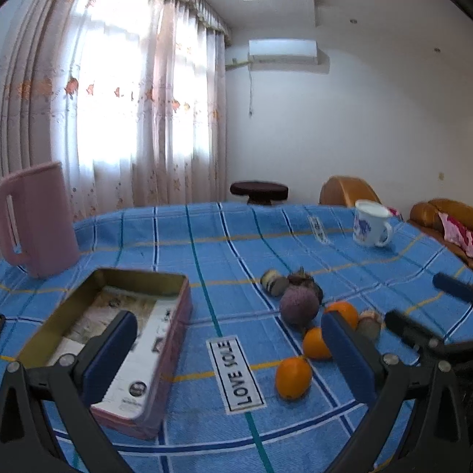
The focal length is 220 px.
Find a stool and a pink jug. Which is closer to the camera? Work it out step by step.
Stool: at (262, 193), depth ≈ 213.8 cm
Pink jug: at (49, 248), depth ≈ 32.6 cm
Comparison: 32.6 < 213.8
Answer: pink jug
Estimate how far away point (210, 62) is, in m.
1.734
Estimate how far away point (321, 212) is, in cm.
55.4
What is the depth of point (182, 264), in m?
0.397
